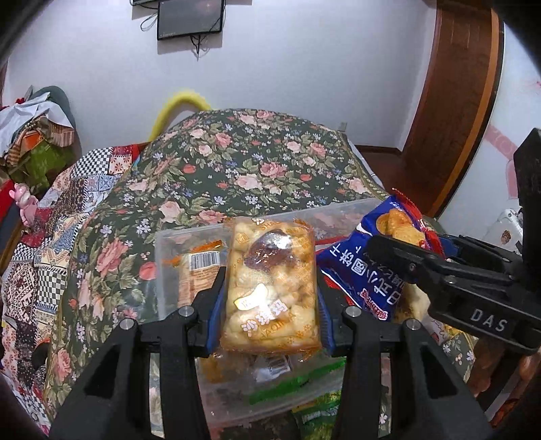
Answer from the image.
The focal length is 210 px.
At what distance from the camera does the spot at (252, 356) appear? Round it. Answer in a sentence.
The spot at (252, 356) lies at roughly 12 centimeters from the camera.
Estimate the real-world distance between the spot at (375, 265) and the spot at (227, 194). Round it. Answer in a sentence.
The distance from the spot at (375, 265) to the spot at (227, 194) is 31 centimeters.
Is the spot at (202, 112) further back in the scene than the spot at (227, 194)? Return a boolean.
true
how far between the spot at (115, 166) and the spot at (370, 118)
Round it. Answer in a sentence.
Going straight from the spot at (115, 166) to the spot at (370, 118) covers 197 centimeters.
Is the spot at (375, 265) or the spot at (432, 205) the nearer one? Answer in a sentence.
Of the spot at (375, 265) and the spot at (432, 205), the shallower in depth is the spot at (375, 265).
I want to know how far the spot at (370, 118) is from the camera. Round it. Answer in a sentence.
The camera sees the spot at (370, 118) at a depth of 162 centimeters.
Depth estimate for the spot at (115, 166), please. Round it. Answer in a sentence.
Relative to the camera, the spot at (115, 166) sits at a depth of 67 centimeters.
How distant is the spot at (202, 112) from the spot at (252, 356)? Round it. Answer in a sentence.
In the real scene, the spot at (252, 356) and the spot at (202, 112) are separated by 72 centimeters, point to point.
